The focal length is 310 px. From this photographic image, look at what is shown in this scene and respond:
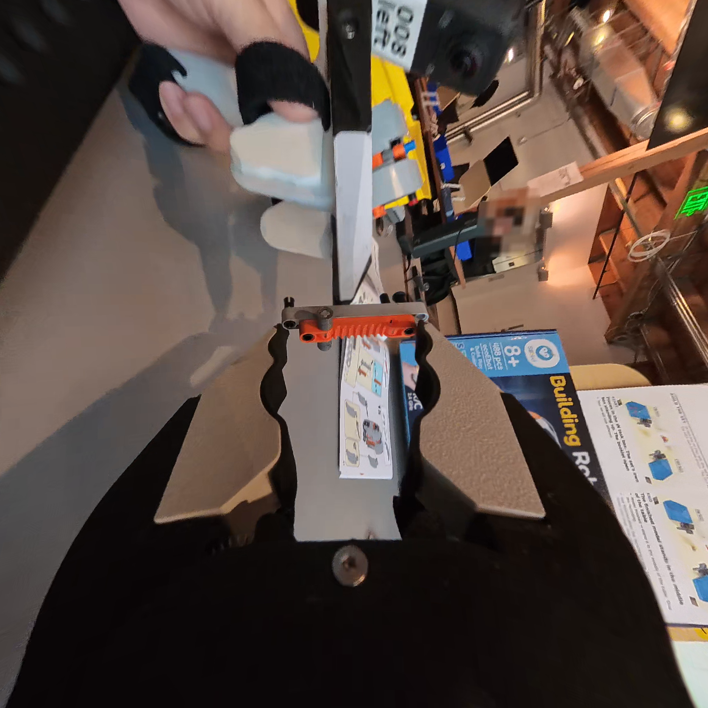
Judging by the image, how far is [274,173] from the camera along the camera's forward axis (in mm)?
126

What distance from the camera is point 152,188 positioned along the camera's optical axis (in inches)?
6.48

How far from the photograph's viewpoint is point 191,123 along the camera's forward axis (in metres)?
0.155

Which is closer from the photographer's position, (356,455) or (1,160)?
(1,160)

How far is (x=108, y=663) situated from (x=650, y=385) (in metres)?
0.641

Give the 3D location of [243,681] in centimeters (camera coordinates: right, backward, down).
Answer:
(-1.4, -3.9, 4.2)

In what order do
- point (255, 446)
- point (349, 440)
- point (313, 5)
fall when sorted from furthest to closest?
point (349, 440), point (313, 5), point (255, 446)

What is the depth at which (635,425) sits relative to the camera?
44.1cm

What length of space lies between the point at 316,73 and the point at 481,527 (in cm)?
17.4

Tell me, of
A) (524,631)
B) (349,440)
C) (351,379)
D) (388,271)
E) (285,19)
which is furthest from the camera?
(388,271)

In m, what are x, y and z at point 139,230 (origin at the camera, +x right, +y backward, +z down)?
(-0.108, -0.153, -0.062)

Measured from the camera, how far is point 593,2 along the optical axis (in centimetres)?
438.4

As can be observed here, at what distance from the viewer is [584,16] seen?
4.143m

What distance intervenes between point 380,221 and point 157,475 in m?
0.548

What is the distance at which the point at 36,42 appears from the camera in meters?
0.111

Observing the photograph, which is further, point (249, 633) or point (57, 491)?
point (57, 491)

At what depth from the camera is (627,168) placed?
288.4 cm

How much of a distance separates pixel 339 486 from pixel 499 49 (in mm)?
308

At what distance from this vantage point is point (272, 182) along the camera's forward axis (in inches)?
5.02

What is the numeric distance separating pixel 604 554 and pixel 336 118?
5.99 inches

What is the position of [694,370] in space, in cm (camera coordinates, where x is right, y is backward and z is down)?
(521.1, -467.1, 25.7)

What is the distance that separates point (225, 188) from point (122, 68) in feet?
0.239

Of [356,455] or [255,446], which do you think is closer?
[255,446]
